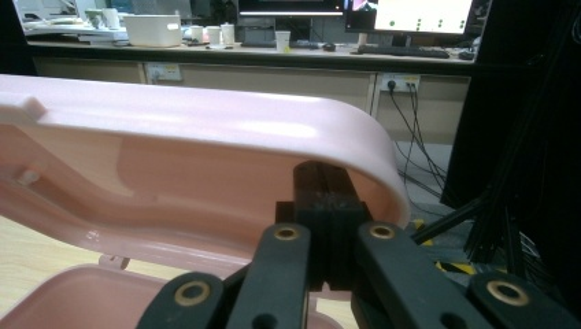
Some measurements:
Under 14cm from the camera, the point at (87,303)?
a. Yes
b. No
b
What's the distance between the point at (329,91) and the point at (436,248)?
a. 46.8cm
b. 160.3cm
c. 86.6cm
c
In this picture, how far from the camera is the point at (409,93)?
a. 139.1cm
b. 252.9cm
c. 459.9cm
a
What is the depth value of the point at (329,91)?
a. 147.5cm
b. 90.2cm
a
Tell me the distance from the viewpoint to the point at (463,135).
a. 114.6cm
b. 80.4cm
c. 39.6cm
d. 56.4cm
a
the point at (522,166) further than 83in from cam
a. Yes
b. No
b
